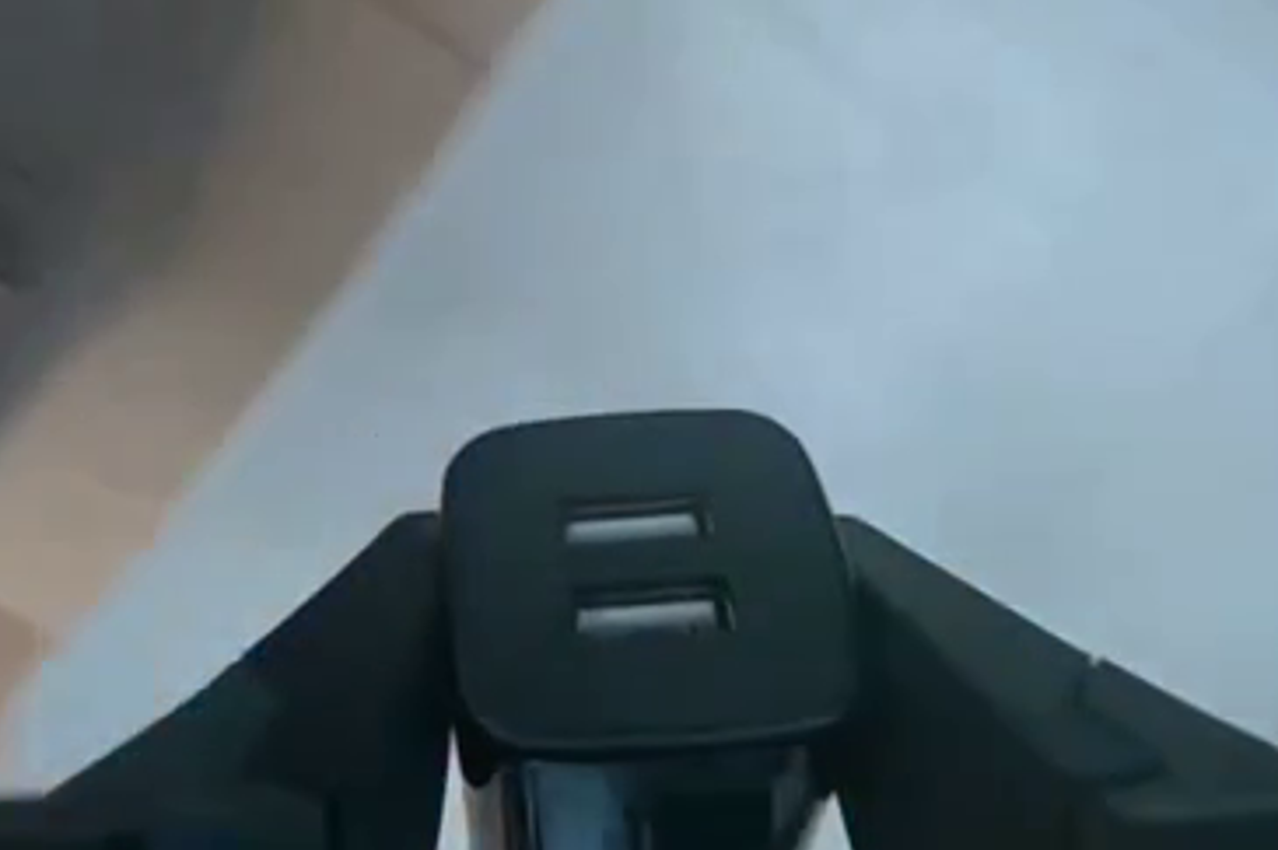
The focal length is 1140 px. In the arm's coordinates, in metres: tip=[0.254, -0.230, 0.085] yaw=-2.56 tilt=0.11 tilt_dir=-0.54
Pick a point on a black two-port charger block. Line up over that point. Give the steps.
Black two-port charger block: at (635, 655)
Spot straight below the gripper: (598, 590)
Offset right in the image: about 0.002 m
Offset up in the image: about 0.006 m (measured parallel to the ground, though from here the point appears below the landing spot)
Image right, in the arm's axes = (cos(yaw), sin(yaw)) = (cos(-2.56), sin(-2.56)) = (-0.836, -0.549)
Image up, in the arm's axes = (-sin(yaw), cos(yaw)) = (0.549, -0.836)
Move = offset right * image right + offset up * image up = 0.002 * (-0.836, -0.549) + 0.006 * (0.549, -0.836) = (0.002, -0.006) m
Target = tip + move = (0.254, -0.230) + (0.002, -0.006) = (0.256, -0.236) m
Distance to move = sqrt(0.002^2 + (-0.006)^2) = 0.006 m
Lined up before the move (within 0.02 m)? 0.006 < 0.02, so yes
